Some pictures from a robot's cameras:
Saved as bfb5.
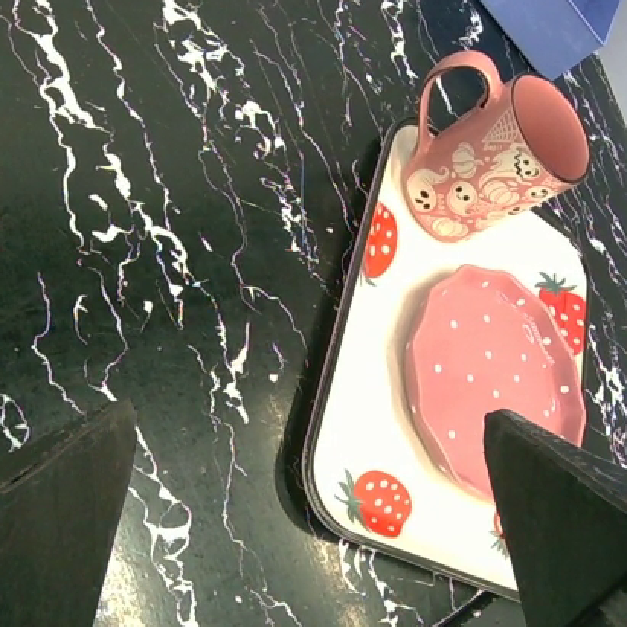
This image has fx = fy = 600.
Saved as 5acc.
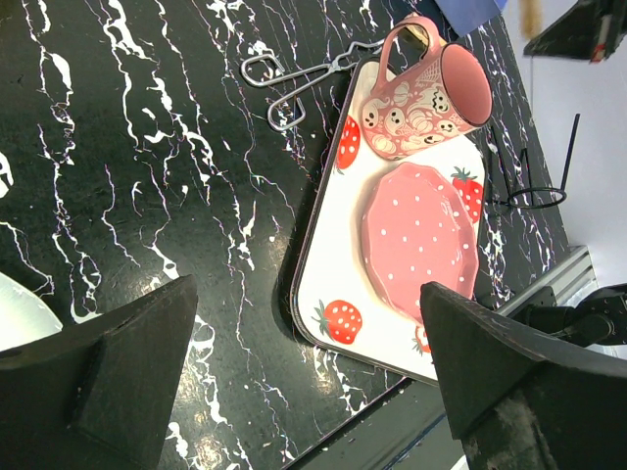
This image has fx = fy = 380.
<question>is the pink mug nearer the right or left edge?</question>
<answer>right</answer>
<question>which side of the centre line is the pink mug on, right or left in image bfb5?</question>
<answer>right</answer>
